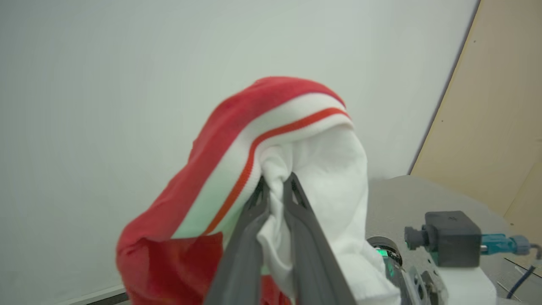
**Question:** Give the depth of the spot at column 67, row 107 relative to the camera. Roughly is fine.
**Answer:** Estimated at 40 centimeters.

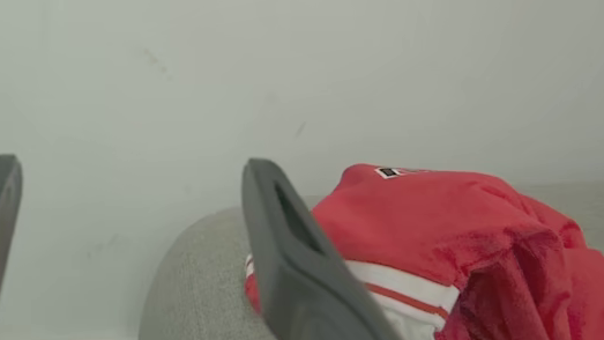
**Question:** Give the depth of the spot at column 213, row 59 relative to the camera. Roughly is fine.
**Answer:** Estimated at 58 centimeters.

